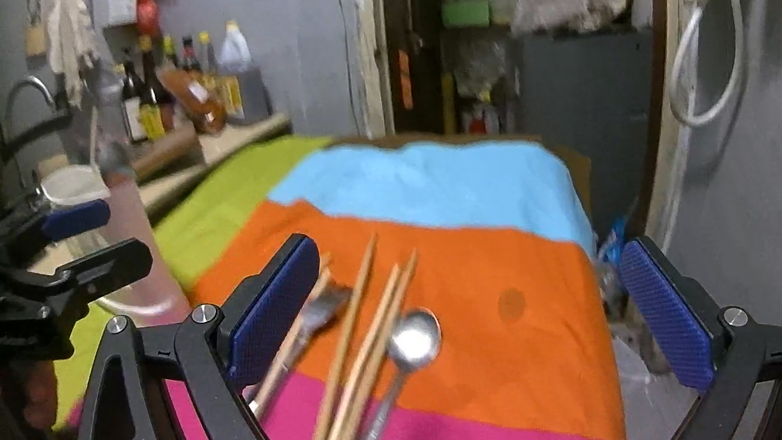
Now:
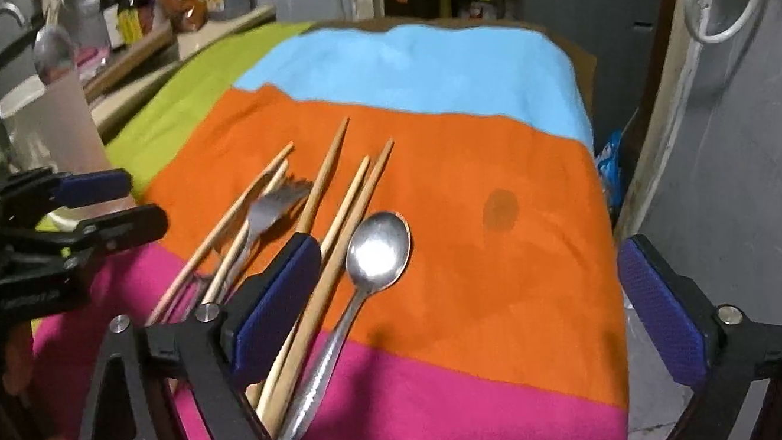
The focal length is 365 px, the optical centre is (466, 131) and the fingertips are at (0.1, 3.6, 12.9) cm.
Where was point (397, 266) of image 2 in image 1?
[431, 351]
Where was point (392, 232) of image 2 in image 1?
[424, 325]
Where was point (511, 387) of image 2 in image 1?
[528, 433]
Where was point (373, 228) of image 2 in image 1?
[409, 322]
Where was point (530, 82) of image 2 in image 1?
[531, 194]
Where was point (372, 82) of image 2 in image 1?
[395, 198]
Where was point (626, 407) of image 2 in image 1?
out of view
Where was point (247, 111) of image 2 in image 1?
[285, 223]
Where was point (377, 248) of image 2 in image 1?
[413, 338]
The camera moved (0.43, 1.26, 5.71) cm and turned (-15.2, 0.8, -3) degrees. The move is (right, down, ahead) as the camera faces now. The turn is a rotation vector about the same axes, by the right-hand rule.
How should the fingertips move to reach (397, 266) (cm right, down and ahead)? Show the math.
In image 1: (431, 351)
Lens distortion: too large to triangulate
Estimated depth ~ 17.8 cm
Right of the camera ~ -3.6 cm
Down from the camera ~ 7.0 cm
Offset = (right, down, depth) - fingertips = (-3.6, 7.0, 17.8) - (0.1, 3.6, 12.9) = (-3.7, 3.4, 4.9) cm
Is that point where the fingertips would close? no
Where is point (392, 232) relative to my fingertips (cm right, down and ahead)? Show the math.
In image 1: (424, 325)
Lens distortion: too large to triangulate
Estimated depth ~ 18.6 cm
Right of the camera ~ -3.9 cm
Down from the camera ~ 5.4 cm
Offset = (right, down, depth) - fingertips = (-3.9, 5.4, 18.6) - (0.1, 3.6, 12.9) = (-4.0, 1.8, 5.7) cm
Is that point where the fingertips would close? no
